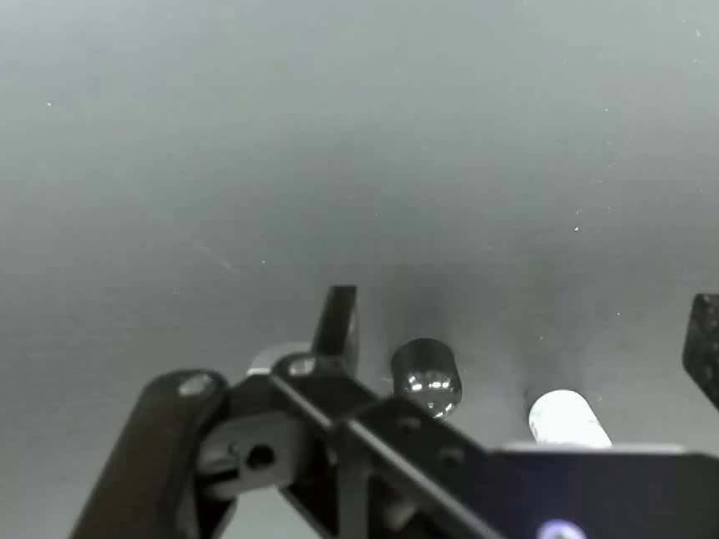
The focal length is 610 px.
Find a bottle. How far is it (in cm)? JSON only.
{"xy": [566, 418], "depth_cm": 48.6}
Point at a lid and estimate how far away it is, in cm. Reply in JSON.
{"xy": [426, 378], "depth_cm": 45.8}
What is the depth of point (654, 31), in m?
0.426
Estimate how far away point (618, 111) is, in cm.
44.3
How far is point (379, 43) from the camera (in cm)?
41.3
